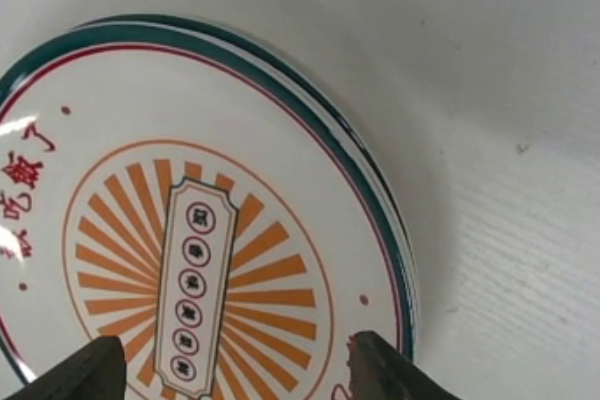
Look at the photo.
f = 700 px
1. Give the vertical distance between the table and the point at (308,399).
1.6 cm
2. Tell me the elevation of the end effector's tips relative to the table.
9.0 cm
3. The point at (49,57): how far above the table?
2.7 cm
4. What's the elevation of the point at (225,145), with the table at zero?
1.5 cm
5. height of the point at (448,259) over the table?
0.0 cm
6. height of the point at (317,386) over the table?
1.7 cm
